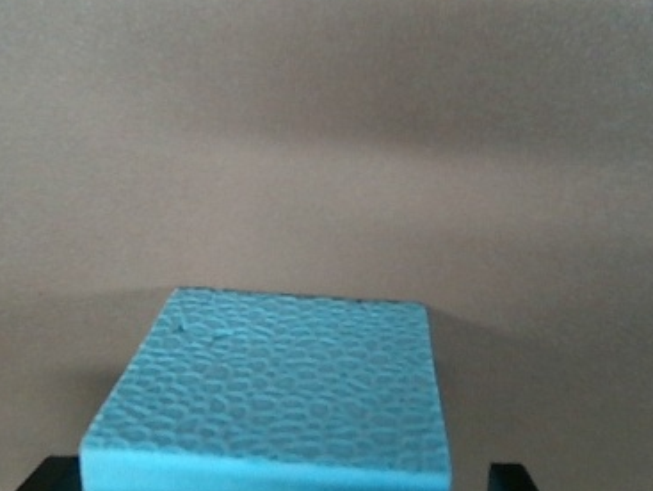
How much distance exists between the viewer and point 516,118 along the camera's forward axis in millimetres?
143

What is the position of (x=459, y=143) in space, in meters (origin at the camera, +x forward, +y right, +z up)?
(0.145, 0.028, 0.022)

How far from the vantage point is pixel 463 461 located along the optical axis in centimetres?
17.7

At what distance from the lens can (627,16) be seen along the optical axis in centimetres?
13.4

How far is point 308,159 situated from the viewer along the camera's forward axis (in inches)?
5.83

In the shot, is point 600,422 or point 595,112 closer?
point 595,112

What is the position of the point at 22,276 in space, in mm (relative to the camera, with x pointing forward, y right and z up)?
(162, -72, -7)

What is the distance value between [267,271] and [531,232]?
6.0cm

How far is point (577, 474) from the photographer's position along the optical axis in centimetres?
17.7

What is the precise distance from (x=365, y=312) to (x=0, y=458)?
0.108 m

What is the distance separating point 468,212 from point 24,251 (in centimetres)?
10.2

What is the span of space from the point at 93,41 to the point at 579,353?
129mm

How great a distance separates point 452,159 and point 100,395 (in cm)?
10.5

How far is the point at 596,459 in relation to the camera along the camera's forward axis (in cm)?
17.5

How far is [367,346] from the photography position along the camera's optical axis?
14.3 centimetres

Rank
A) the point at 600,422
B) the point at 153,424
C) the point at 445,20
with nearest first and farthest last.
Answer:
1. the point at 153,424
2. the point at 445,20
3. the point at 600,422

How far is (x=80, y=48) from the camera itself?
0.463 ft

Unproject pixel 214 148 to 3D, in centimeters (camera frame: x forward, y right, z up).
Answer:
(14.8, -2.4, 2.1)

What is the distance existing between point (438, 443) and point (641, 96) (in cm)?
8.2

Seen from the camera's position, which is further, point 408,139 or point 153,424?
point 408,139

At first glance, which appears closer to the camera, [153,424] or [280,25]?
[153,424]

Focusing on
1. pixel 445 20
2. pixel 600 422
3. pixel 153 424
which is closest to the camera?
pixel 153 424

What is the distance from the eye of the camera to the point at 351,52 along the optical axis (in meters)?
0.139
